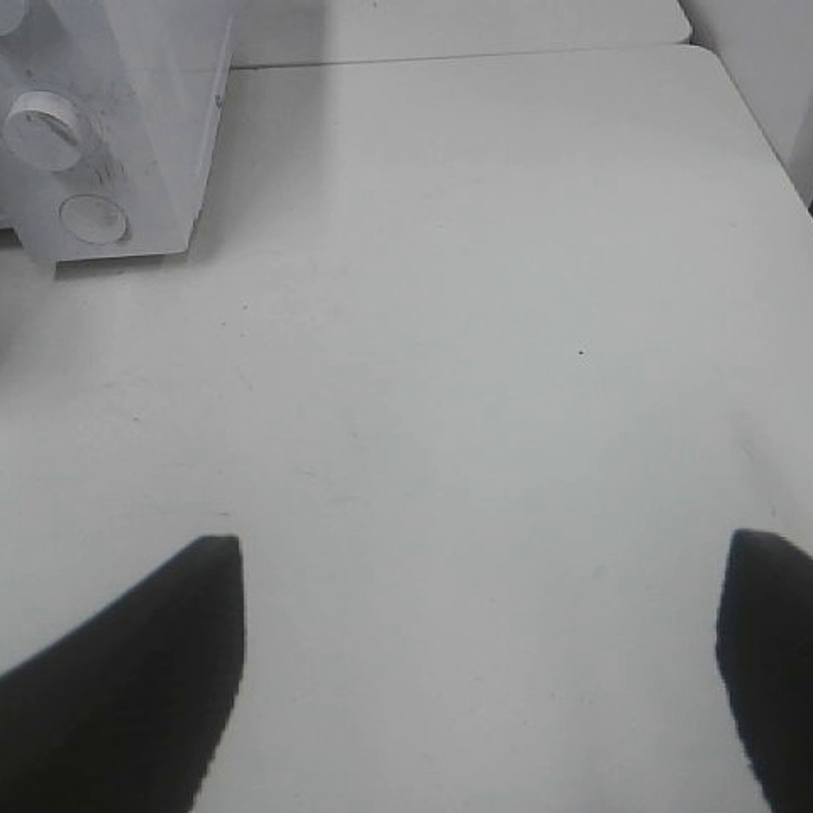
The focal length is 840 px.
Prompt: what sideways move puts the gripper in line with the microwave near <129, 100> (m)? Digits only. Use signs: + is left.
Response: 0.173

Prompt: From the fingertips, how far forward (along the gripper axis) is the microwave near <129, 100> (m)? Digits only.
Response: 0.360

